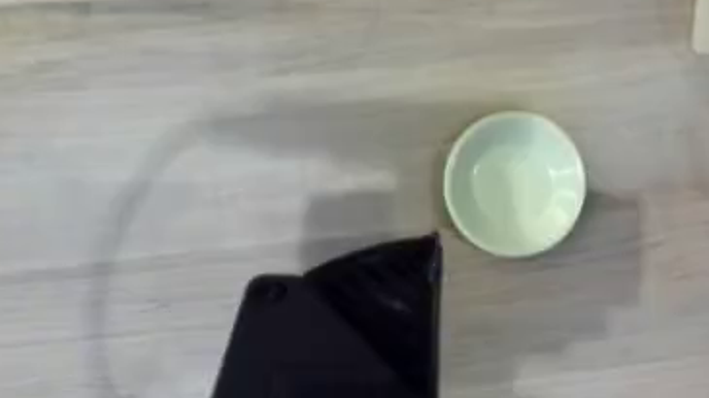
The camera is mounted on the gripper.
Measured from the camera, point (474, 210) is 38.9 cm away.
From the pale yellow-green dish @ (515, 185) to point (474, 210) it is 2.7 cm.
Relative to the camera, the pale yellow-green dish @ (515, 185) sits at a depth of 39.0 cm.
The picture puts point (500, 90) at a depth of 39.3 cm.
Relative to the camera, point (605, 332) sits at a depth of 39.5 cm.
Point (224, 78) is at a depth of 39.4 cm.
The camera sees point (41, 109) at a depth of 39.5 cm.
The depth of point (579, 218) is 39.4 cm.
